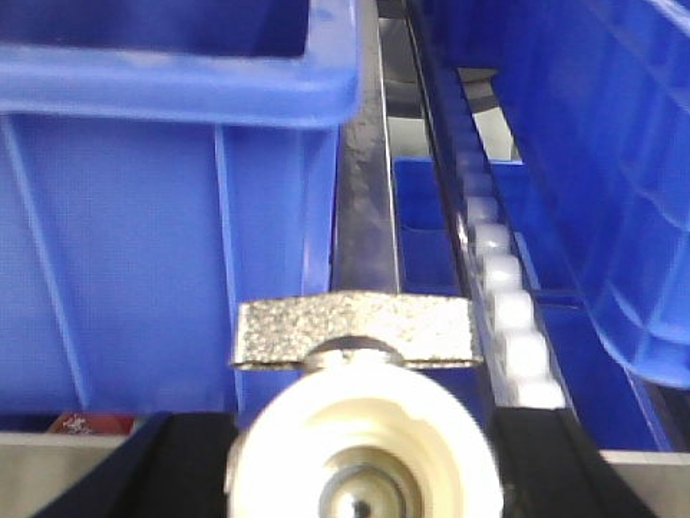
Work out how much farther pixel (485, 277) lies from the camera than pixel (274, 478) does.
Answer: Approximately 326 mm.
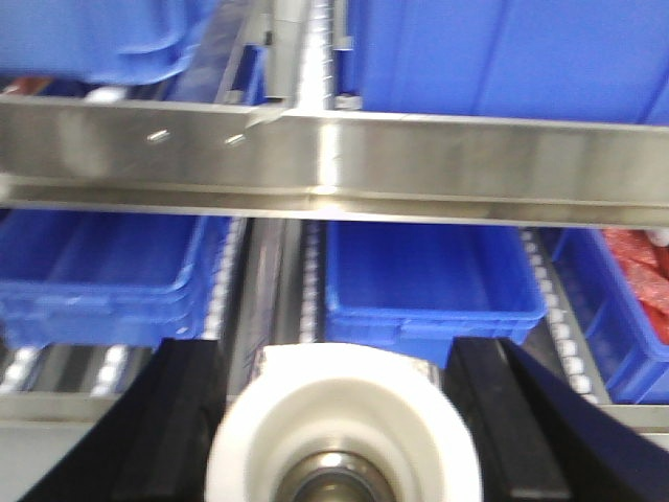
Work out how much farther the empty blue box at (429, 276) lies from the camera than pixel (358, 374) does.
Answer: Approximately 871 mm.
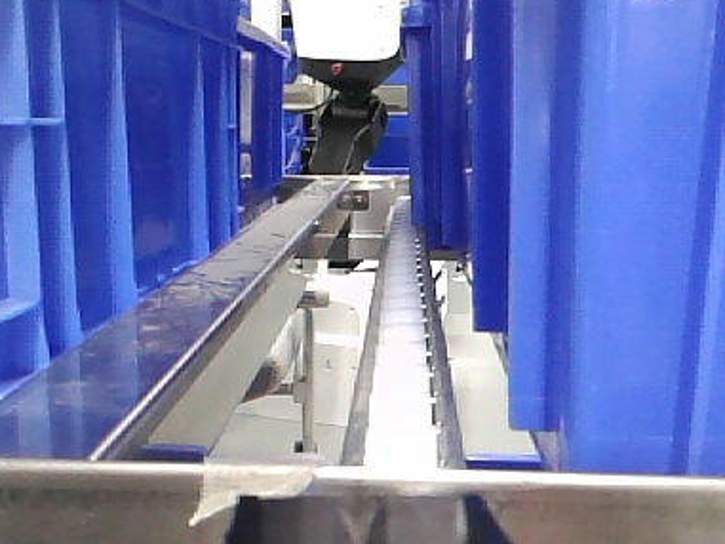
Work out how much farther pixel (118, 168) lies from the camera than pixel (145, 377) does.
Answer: Approximately 105 mm.
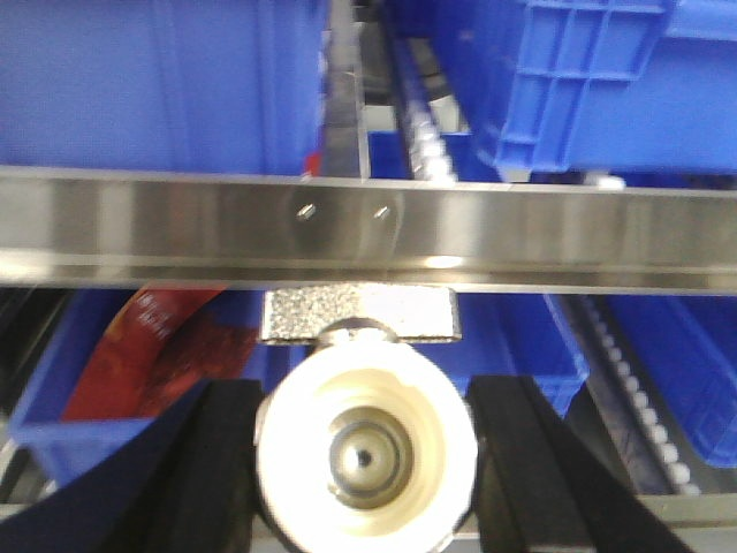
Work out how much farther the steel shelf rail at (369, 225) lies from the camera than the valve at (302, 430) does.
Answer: Approximately 317 mm.
